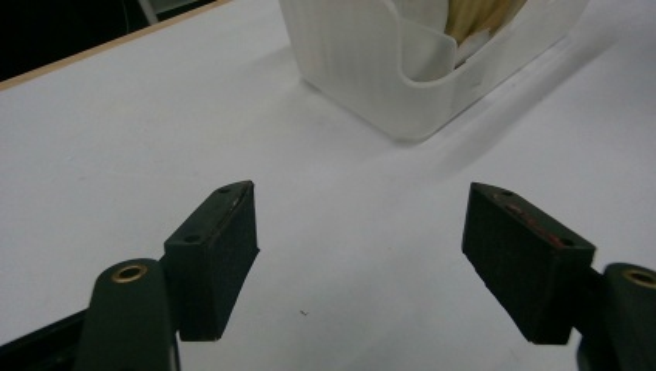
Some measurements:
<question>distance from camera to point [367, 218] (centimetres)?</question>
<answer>Maybe 19.1 centimetres.</answer>
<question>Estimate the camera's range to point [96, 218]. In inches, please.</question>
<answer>That's 8.2 inches.</answer>
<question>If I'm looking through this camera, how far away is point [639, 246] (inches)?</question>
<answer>Roughly 6.6 inches.</answer>
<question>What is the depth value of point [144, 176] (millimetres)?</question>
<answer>Close to 227 millimetres.</answer>
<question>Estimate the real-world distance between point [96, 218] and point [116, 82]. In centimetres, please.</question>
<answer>The distance is about 15.9 centimetres.</answer>
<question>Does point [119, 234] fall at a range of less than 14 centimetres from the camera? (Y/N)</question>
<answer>N.</answer>
